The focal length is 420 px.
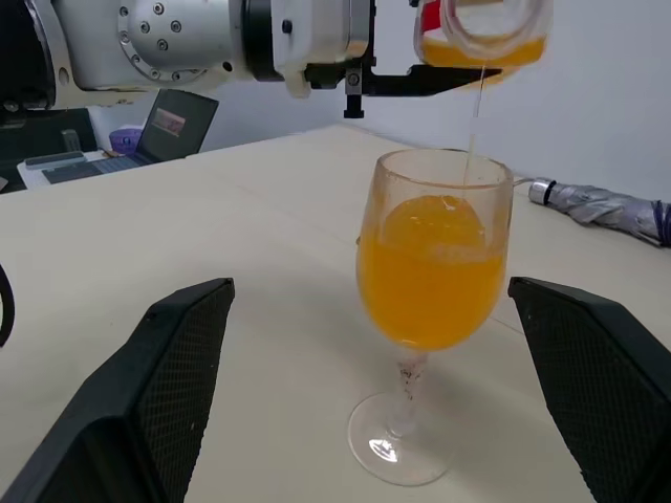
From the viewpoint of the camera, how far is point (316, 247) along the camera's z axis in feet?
1.489

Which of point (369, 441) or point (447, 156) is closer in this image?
point (447, 156)

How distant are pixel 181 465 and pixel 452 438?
0.730 feet

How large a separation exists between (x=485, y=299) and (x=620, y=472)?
119mm

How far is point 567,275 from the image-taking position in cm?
42.2

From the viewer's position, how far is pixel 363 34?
0.593ft

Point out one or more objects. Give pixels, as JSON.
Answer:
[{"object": "little orange drink", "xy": [482, 47]}]

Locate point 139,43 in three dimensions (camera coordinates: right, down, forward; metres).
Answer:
(-0.105, -0.115, 0.222)

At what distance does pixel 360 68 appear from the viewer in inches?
8.84

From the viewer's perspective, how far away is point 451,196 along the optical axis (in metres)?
0.164

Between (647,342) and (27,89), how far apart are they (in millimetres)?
281

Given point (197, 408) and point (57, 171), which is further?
point (57, 171)

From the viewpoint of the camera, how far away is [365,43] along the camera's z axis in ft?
0.609

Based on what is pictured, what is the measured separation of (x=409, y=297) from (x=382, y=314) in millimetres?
20

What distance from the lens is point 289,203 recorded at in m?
0.557

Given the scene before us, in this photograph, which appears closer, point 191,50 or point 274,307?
point 191,50

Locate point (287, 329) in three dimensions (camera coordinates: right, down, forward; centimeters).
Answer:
(-3.5, 6.2, 33.5)

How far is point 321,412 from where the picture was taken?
0.871 feet
